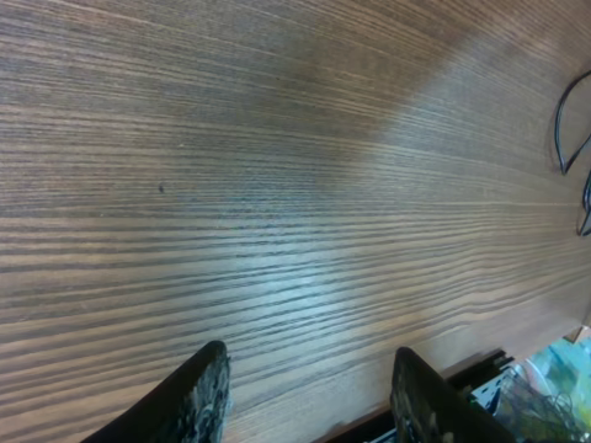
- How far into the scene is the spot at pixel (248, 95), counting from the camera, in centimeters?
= 17.8
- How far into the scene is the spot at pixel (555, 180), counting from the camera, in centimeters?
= 40.7
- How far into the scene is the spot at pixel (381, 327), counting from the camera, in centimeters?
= 32.7
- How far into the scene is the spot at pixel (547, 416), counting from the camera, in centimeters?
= 207.5
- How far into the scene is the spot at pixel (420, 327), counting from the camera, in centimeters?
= 36.8
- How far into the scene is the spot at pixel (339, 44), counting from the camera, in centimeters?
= 19.3
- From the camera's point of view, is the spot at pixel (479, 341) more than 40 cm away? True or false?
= true
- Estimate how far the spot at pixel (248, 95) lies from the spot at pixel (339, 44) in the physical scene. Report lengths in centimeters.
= 5.4
